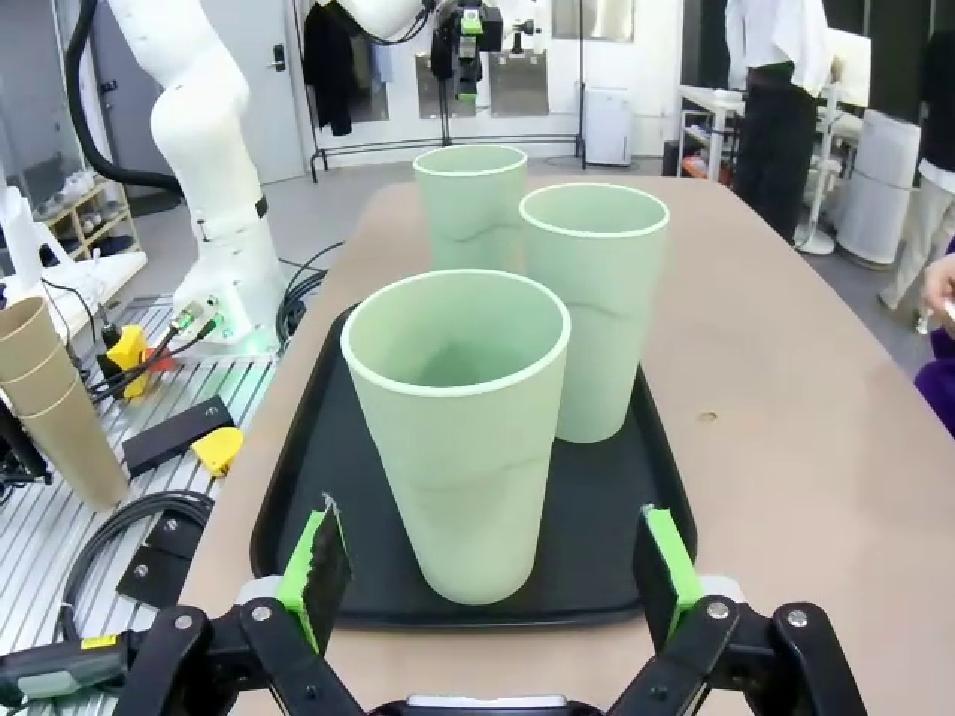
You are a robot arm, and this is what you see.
Who's farther from the camera here, the tray or the cups?

tray

Before the grasp: does the cups fit within a 0.031 m grip aperture? Return a boolean.

false

Give an estimate of the distance between the tray seen at (300,494) and the cups seen at (460,433). I need it in m.

0.20

